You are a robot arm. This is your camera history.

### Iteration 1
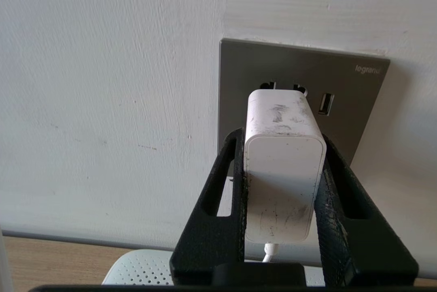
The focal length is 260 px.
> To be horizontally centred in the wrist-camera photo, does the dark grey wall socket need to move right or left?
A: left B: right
A

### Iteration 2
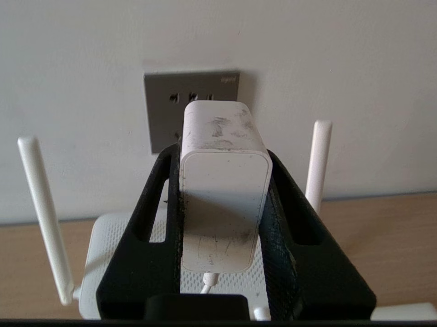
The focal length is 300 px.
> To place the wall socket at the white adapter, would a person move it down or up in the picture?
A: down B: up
A
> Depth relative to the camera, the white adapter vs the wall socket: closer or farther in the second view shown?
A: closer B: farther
A
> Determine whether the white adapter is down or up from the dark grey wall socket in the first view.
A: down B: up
A
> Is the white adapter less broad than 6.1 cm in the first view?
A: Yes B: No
A
